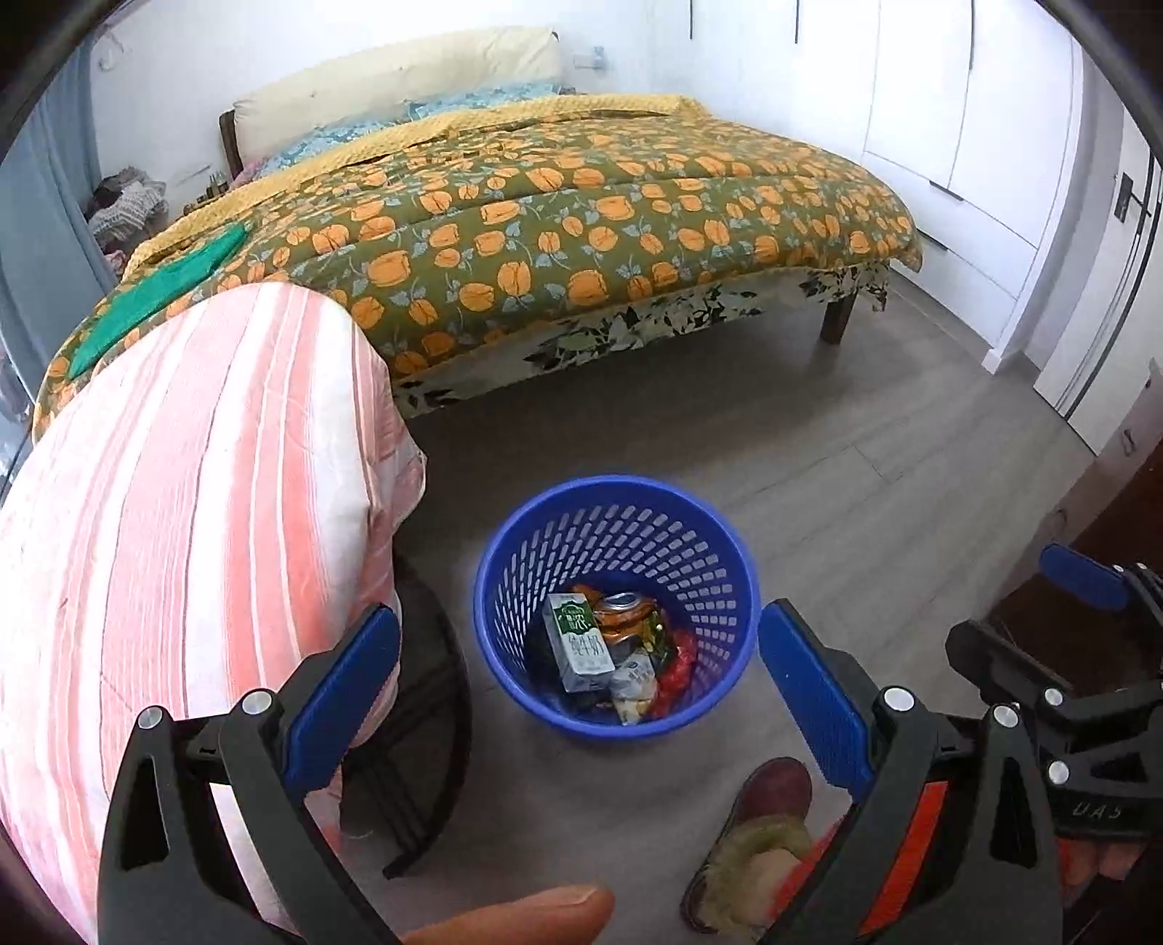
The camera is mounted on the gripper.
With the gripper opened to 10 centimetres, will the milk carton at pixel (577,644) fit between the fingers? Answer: yes
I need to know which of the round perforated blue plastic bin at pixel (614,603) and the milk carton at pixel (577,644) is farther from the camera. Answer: the round perforated blue plastic bin
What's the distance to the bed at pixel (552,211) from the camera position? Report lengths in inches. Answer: 19.1 inches
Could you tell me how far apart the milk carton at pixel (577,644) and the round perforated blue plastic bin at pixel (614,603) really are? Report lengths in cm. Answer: 9.9 centimetres
